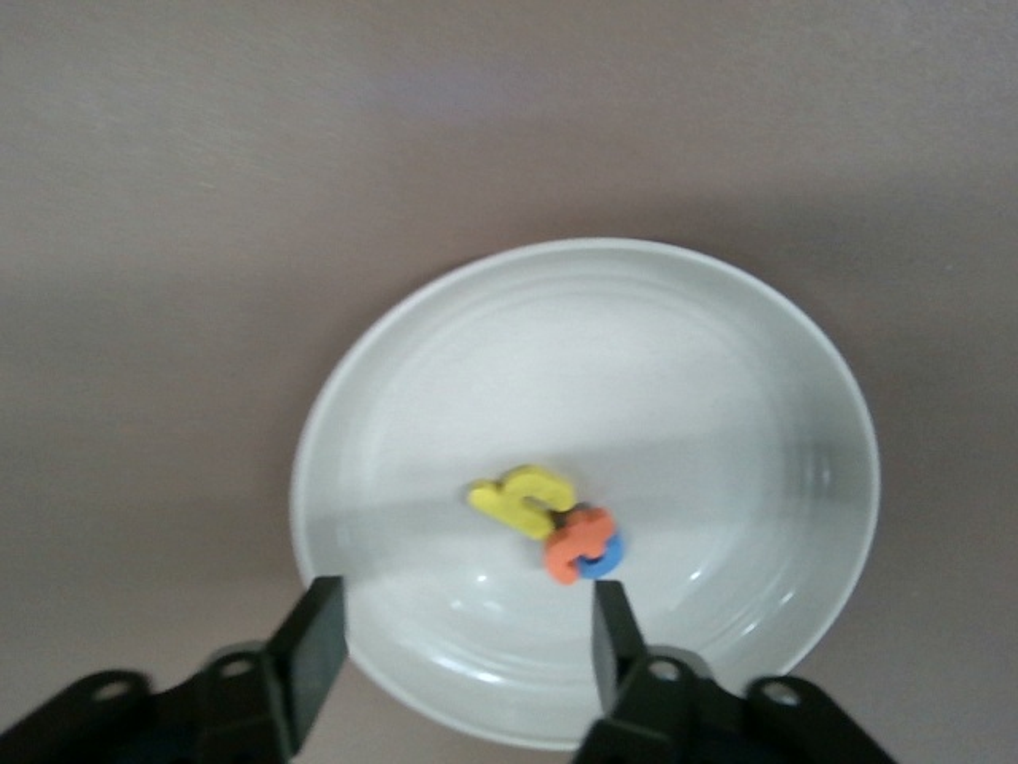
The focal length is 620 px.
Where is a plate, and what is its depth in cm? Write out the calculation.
Location: (641, 370)
Edge pixels: (303, 577), (860, 393)
Size in the image = sqrt((860 - 303)^2 + (577 - 393)^2) = 587 px
Physical size: about 19.4 cm
Distance from the camera = focal length * physical size / size in the image = 620 * 19.4 / 587 = 20.5 cm
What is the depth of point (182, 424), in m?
0.224
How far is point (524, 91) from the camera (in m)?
0.187
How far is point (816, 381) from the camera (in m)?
0.198
